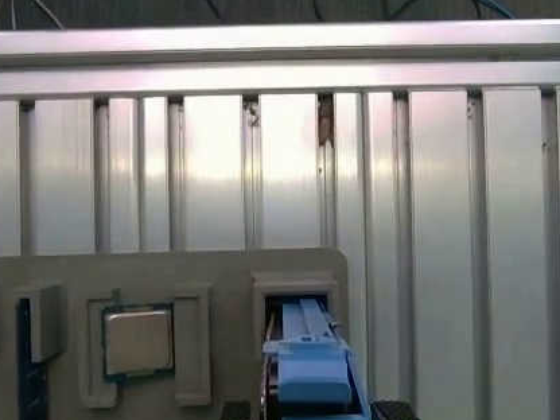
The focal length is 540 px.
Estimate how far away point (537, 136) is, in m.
0.28
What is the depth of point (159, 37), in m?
0.28
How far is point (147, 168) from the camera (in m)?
0.28
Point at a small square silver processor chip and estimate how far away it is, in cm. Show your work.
Pixel: (137, 334)
Endpoints: (137, 308), (139, 374)
Size in pixels = sqrt((139 - 137)**2 + (374 - 308)**2) = 66 px
Actual size ~ 3.3 cm
Depth = focal length * actual size / size in pixels = 540 * 3.3 / 66 = 27.0 cm
